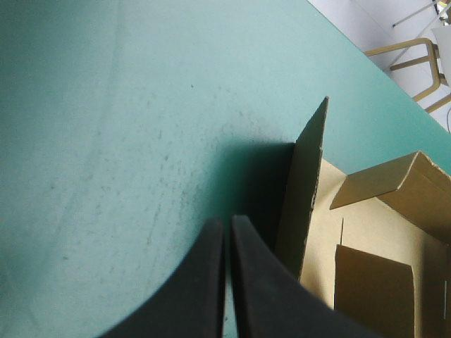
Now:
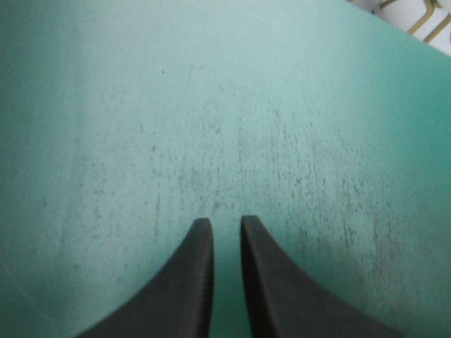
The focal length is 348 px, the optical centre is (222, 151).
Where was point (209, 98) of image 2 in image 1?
[228, 122]
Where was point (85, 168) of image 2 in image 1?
[98, 162]
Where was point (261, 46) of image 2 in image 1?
[285, 84]
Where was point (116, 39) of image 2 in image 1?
[158, 43]
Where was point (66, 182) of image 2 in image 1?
[77, 170]
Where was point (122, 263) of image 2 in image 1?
[110, 265]
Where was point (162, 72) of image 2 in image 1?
[191, 85]
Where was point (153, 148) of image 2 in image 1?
[166, 158]
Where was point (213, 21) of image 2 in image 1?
[249, 49]
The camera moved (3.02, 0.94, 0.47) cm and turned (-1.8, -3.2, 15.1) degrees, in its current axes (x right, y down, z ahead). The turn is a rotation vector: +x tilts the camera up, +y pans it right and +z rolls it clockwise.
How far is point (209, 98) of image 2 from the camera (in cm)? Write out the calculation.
In image 1: (228, 122)
Lens distortion: small
Corrected for the turn = (228, 122) rotated by (1.8, 3.2, -15.1) degrees = (238, 108)
Parallax in x = 238 - 209 = 29 px
Pixels from centre = 238 - 222 = 16 px
Depth = (focal length * move right - pixels from centre * move ahead) / parallax = (348 * 3.02 - 16 * 0.47) / 29 = (1050.96 - 7.52) / 29 = 1043.44 / 29 = 36.0 cm
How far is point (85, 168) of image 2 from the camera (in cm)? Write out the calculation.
In image 1: (98, 162)
Lens distortion: small
Corrected for the turn = (98, 162) rotated by (1.8, 3.2, -15.1) degrees = (125, 180)
Parallax in x = 125 - 85 = 40 px
Pixels from centre = 125 - 222 = -97 px
Depth = (focal length * move right - pixels from centre * move ahead) / parallax = (348 * 3.02 - (-97) * 0.47) / 40 = (1050.96 - (-45.59)) / 40 = 1096.55 / 40 = 27.4 cm
